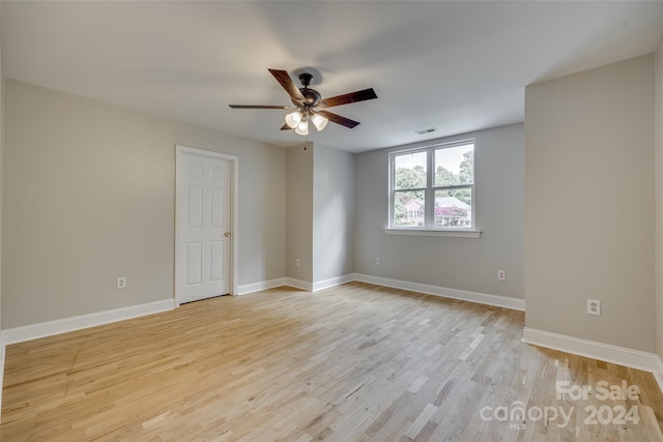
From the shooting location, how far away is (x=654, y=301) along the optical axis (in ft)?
7.27

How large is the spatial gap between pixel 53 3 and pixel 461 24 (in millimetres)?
2550

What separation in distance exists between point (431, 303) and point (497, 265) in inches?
41.2

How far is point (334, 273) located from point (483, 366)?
10.1 feet

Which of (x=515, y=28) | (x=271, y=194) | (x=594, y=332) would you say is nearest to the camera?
(x=515, y=28)

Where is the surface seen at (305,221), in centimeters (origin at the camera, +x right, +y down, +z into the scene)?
(-45, 0, 484)

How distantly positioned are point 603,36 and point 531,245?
1.70 metres

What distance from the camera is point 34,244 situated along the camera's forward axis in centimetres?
278

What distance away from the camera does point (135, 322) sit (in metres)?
3.23

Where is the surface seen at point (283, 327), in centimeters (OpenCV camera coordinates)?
(-52, 116, 310)

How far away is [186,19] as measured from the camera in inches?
73.0

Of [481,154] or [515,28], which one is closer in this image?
[515,28]

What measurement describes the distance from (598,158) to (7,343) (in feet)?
18.1

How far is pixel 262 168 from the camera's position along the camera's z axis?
4.79 meters

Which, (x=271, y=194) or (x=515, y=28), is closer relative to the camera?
(x=515, y=28)

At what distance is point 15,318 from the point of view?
268 cm

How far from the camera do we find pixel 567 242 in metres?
2.56

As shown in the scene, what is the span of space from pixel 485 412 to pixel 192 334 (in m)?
2.65

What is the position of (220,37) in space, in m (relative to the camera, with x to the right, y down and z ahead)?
(-0.79, -1.31, 2.04)

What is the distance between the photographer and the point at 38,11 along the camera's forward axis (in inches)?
70.6

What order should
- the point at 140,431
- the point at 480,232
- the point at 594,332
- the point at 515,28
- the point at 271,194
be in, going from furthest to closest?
the point at 271,194, the point at 480,232, the point at 594,332, the point at 515,28, the point at 140,431

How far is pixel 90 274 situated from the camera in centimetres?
309
